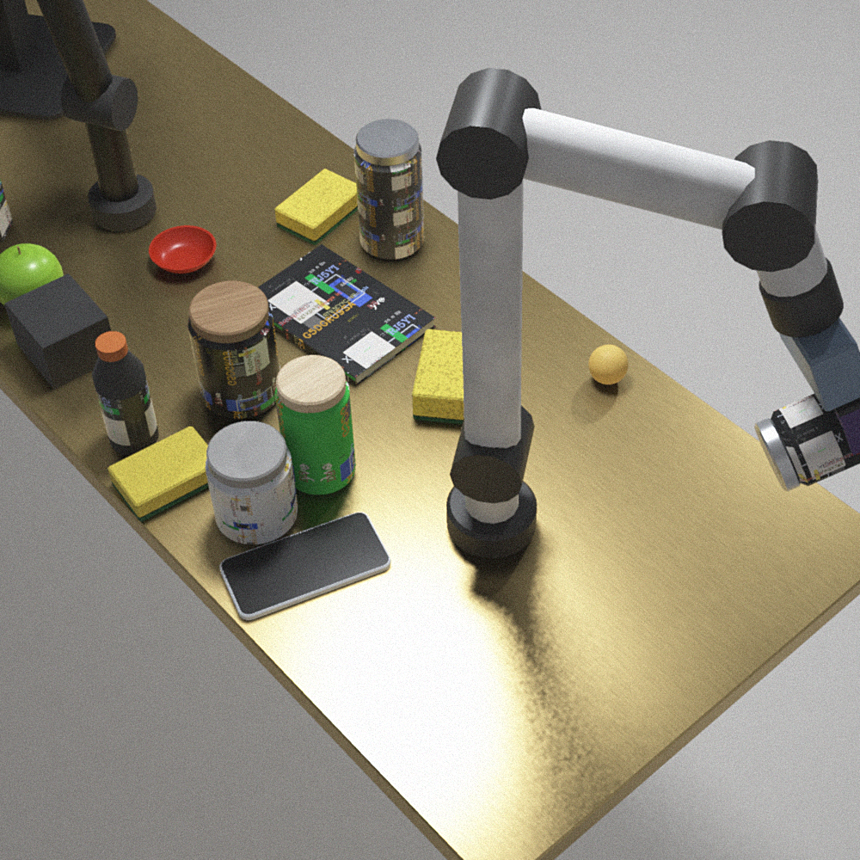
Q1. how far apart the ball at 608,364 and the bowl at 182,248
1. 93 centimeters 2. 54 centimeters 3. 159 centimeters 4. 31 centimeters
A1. 2

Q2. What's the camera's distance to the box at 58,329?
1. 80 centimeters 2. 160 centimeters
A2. 2

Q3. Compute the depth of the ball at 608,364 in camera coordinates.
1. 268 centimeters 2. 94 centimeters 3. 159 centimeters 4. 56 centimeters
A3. 3

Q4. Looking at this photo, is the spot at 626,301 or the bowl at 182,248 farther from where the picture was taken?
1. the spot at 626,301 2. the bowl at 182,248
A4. 1

